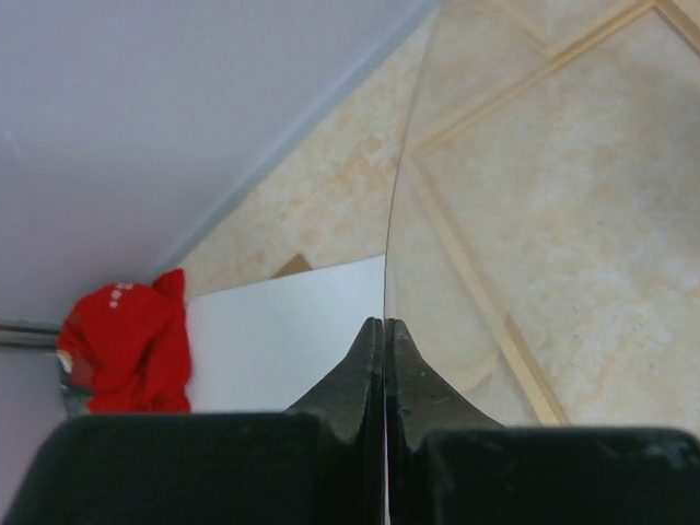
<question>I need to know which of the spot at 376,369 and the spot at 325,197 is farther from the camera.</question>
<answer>spot at 325,197</answer>
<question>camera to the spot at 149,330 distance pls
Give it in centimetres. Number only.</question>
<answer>61.7</answer>
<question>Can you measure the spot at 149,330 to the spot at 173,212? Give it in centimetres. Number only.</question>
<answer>16.0</answer>
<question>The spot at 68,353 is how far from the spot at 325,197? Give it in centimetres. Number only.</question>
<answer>38.2</answer>
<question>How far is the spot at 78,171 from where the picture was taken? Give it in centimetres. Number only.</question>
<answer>54.2</answer>
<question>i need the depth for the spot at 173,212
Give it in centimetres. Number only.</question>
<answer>65.8</answer>
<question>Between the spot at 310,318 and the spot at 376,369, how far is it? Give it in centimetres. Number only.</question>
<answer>48.0</answer>
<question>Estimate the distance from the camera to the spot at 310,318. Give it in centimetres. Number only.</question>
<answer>57.4</answer>
